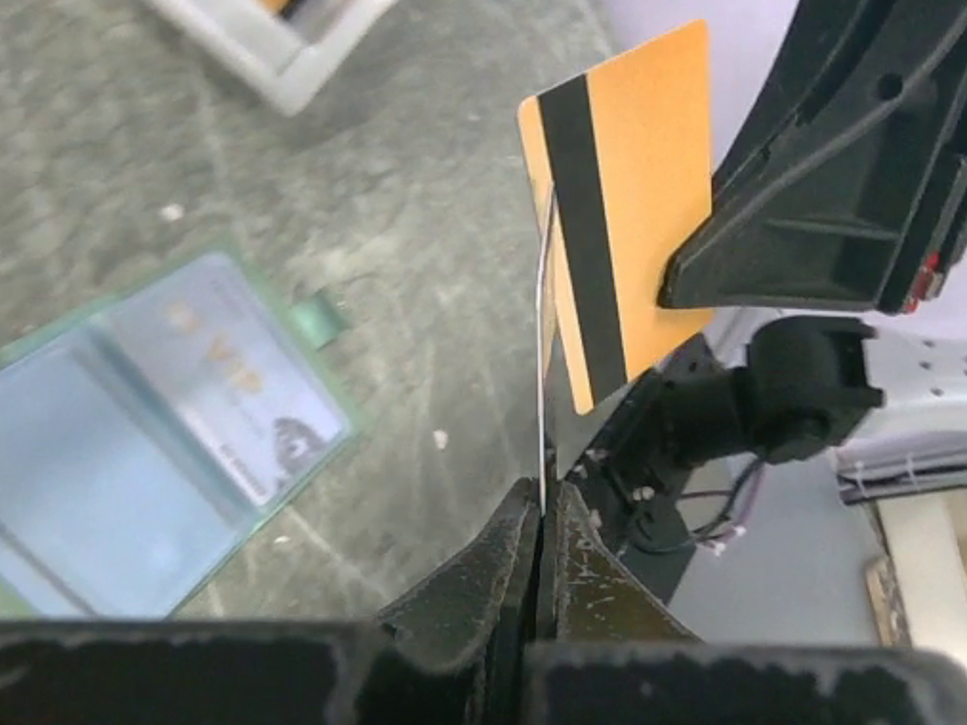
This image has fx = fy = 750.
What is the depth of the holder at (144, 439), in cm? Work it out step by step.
Actual size ≈ 10.2 cm
Edge pixels: (42, 332), (228, 555)
Apparent size = √((228 − 42)² + (555 − 332)²) = 290 px
Depth = focal length × actual size / apparent size = 750 × 10.2 / 290 = 26.4 cm
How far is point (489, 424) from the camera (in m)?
0.420
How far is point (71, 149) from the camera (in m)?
0.278
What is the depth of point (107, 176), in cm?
28.6
